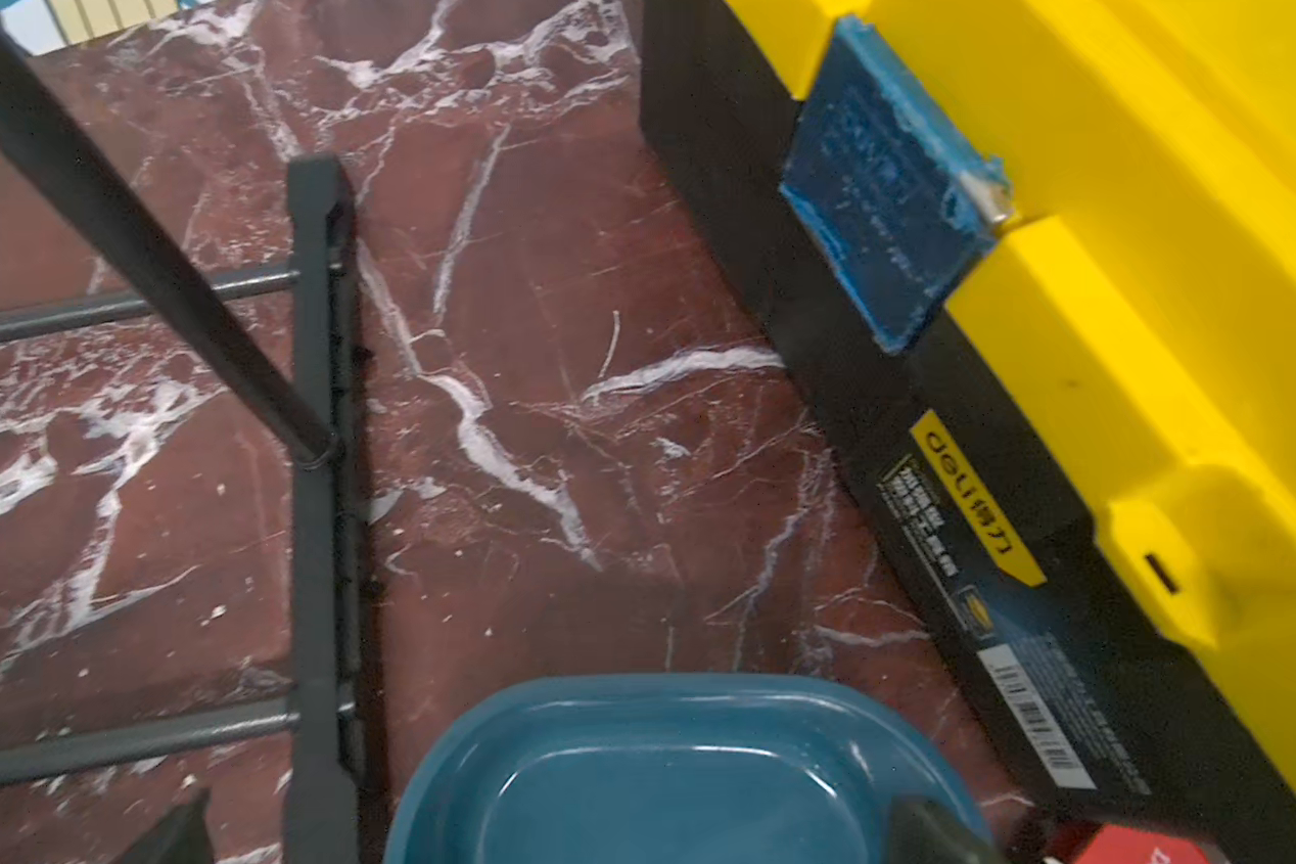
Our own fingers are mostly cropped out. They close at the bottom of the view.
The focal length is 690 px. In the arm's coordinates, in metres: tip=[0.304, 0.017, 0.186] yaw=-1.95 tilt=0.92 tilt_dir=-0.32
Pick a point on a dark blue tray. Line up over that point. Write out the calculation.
Dark blue tray: at (683, 803)
Where the gripper would land: (581, 815)
Gap right in the image ~ 0.036 m
Gap up in the image ~ 0.005 m
Image right, in the arm's axes = (cos(yaw), sin(yaw)) = (cos(-1.95), sin(-1.95)) = (-0.370, -0.929)
Image up, in the arm's axes = (-sin(yaw), cos(yaw)) = (0.929, -0.370)
Move = gap right * image right + gap up * image up = 0.036 * (-0.370, -0.929) + 0.005 * (0.929, -0.370) = (-0.009, -0.035) m
New position = tip + move = (0.304, 0.017) + (-0.009, -0.035) = (0.295, -0.018) m
Distance to move = sqrt((-0.009)**2 + (-0.035)**2) = 0.036 m
Lined up before moving (within 0.02 m)? 0.036 >= 0.02, so no
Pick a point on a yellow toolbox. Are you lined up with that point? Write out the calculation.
Yellow toolbox: at (1092, 122)
Where the gripper would land: (581, 815)
Gap right in the image ~ 0.103 m
Gap up in the image ~ 0.114 m
Image right, in the arm's axes = (cos(yaw), sin(yaw)) = (cos(-1.95), sin(-1.95)) = (-0.370, -0.929)
Image up, in the arm's axes = (-sin(yaw), cos(yaw)) = (0.929, -0.370)
Move = gap right * image right + gap up * image up = 0.103 * (-0.370, -0.929) + 0.114 * (0.929, -0.370) = (0.068, -0.138) m
New position = tip + move = (0.304, 0.017) + (0.068, -0.138) = (0.372, -0.121) m
Distance to move = sqrt(0.068**2 + (-0.138)**2) = 0.154 m
Lined up (within 0.02 m)? 0.154 >= 0.02, so no
